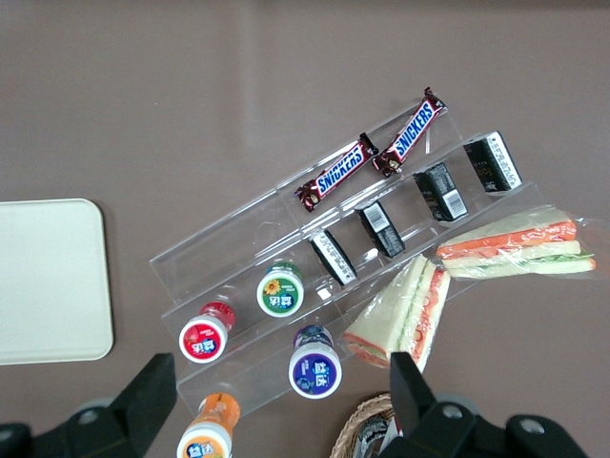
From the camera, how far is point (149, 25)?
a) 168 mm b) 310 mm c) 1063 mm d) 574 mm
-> d) 574 mm
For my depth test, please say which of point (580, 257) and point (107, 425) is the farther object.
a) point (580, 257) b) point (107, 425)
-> a) point (580, 257)
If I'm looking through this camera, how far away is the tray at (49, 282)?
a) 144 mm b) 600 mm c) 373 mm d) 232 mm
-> b) 600 mm
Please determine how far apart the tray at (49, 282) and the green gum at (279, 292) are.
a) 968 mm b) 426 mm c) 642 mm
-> b) 426 mm
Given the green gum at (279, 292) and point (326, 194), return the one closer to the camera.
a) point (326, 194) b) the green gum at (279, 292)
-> b) the green gum at (279, 292)
